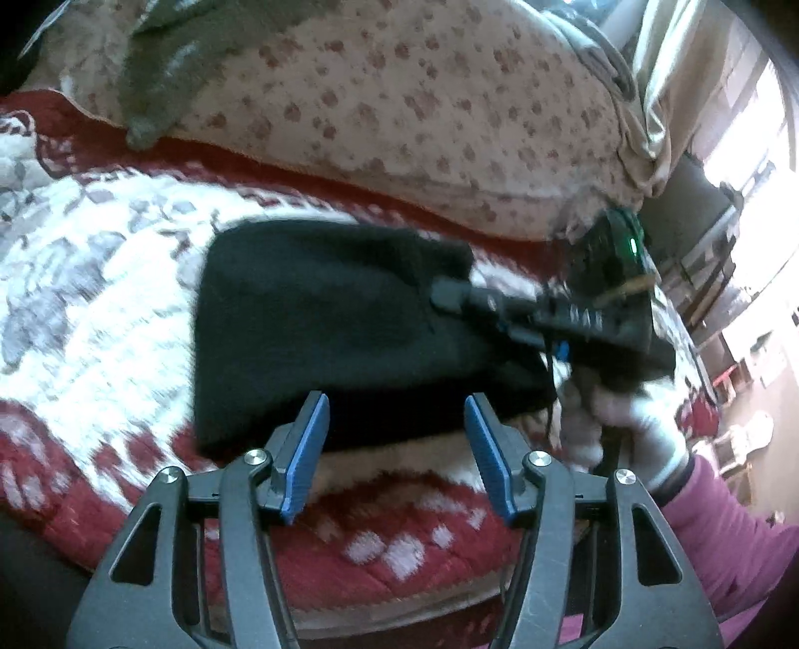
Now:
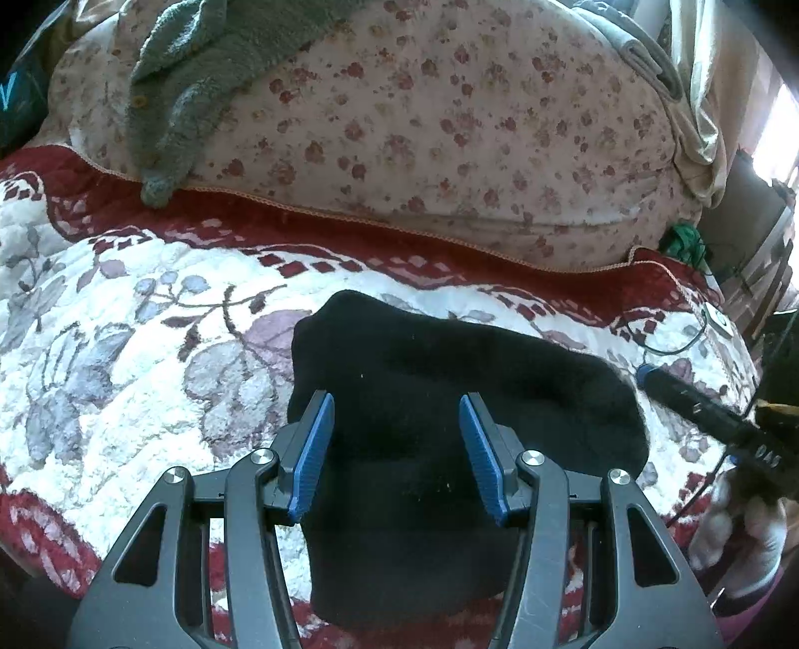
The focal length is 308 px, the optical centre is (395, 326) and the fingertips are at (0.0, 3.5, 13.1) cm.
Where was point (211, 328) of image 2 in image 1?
[201, 237]
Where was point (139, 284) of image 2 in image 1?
[132, 203]
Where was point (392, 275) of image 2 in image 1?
[354, 217]
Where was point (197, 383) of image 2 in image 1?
[188, 276]
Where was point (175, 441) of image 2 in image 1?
[163, 324]
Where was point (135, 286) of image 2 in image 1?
[128, 204]
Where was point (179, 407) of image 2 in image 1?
[171, 294]
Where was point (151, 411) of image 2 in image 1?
[141, 300]
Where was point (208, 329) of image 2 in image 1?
[198, 238]
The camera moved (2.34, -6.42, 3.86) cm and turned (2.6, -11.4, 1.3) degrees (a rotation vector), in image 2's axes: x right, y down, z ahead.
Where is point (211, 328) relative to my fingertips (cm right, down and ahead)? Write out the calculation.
In image 1: (201, 237)
Lens distortion: too large to triangulate
Depth by eye ≈ 21.3 cm
Right of the camera ≈ -14.6 cm
Down from the camera ≈ 0.1 cm
Offset = (right, down, depth) - fingertips = (-14.6, 0.1, 21.3) - (0.0, 3.5, 13.1) = (-14.6, -3.4, 8.2) cm
Between the fingers? no
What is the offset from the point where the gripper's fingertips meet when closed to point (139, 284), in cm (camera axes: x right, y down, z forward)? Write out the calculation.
In image 1: (132, 203)
Lens distortion: too large to triangulate
Depth by eye ≈ 20.7 cm
Right of the camera ≈ -23.5 cm
Down from the camera ≈ -3.9 cm
Offset = (right, down, depth) - fingertips = (-23.5, -3.9, 20.7) - (0.0, 3.5, 13.1) = (-23.5, -7.4, 7.6) cm
Between the fingers? no
